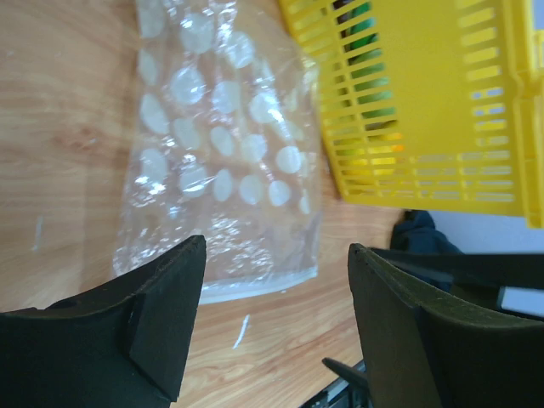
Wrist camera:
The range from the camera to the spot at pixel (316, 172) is 44.3 cm.
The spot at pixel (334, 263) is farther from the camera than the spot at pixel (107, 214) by 23.5 cm.
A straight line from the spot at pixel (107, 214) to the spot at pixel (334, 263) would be 31.7 cm long.
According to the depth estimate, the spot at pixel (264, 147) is 36.5 cm from the camera.
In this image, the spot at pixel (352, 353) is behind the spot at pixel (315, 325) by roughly 7.0 cm.
